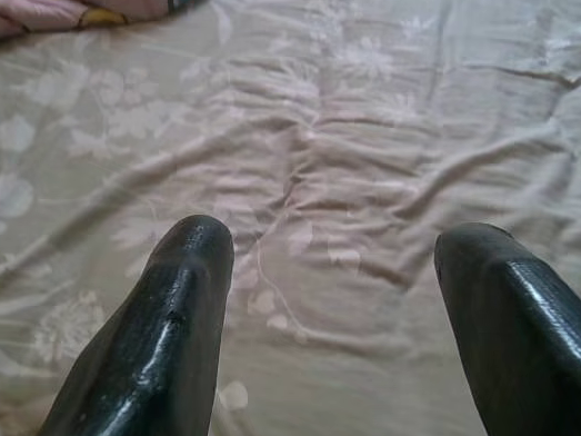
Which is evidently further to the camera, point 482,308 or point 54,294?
point 54,294

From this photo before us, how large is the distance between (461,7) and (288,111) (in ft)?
1.12

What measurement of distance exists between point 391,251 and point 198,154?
22.5 cm

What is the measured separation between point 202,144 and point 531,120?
37.1 centimetres

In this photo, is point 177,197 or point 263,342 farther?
point 177,197

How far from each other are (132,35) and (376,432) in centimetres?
57.0

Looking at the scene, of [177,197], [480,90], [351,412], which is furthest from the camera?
[480,90]

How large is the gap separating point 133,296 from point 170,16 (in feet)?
2.17

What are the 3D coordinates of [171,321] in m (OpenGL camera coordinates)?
(-0.017, -0.014, -0.063)

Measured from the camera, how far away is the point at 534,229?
408 millimetres

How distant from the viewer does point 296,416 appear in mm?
322

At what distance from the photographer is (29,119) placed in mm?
515

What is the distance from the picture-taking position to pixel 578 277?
37.8 cm

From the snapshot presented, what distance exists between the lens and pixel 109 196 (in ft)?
1.46

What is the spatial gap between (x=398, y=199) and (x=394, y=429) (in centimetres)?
20.9

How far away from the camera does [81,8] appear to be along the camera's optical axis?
2.012 ft

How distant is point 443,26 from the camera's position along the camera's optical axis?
619mm

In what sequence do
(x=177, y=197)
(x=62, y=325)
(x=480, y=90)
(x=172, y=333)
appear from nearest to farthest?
(x=172, y=333)
(x=62, y=325)
(x=177, y=197)
(x=480, y=90)

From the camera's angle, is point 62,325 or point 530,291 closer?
point 530,291

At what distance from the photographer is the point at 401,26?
62.0 cm

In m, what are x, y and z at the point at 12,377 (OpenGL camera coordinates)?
(-0.215, -0.124, -0.351)

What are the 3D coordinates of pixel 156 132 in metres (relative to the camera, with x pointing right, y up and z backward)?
(-0.148, 0.093, -0.497)

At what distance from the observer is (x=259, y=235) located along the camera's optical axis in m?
0.42
